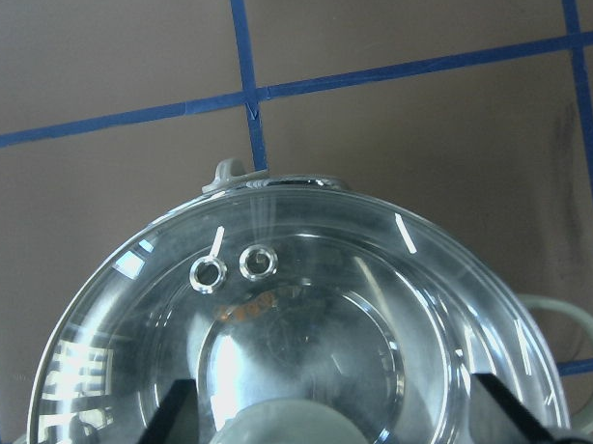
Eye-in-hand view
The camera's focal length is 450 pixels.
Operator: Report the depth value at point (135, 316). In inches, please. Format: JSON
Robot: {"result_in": 9.1}
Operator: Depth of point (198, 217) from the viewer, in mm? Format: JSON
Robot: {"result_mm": 208}
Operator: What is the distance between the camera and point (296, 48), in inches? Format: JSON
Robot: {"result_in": 12.9}
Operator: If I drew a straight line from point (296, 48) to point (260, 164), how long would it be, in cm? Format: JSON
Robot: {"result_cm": 9.0}
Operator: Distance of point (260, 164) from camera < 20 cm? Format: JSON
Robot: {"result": false}
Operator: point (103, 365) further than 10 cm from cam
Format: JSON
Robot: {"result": true}
